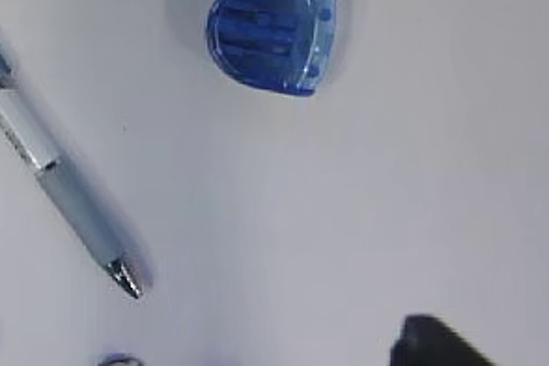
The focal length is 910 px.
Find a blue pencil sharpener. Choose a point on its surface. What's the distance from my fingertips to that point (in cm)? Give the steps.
Where the fingertips would meet: at (162, 345), depth ≈ 12.1 cm
Blue pencil sharpener: at (269, 28), depth ≈ 29.5 cm
Forward = object depth - fingertip depth = 29.5 - 12.1 = 17.4 cm
Right of the fingertips ≈ 3.3 cm
Down from the fingertips ≈ -6.5 cm
Distance = √(forward² + right² + down²) = √(17.4² + 3.3² + (-6.5)²) = 18.9 cm
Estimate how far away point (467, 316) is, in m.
0.310
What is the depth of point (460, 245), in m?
0.307
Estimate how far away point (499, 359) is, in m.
0.310
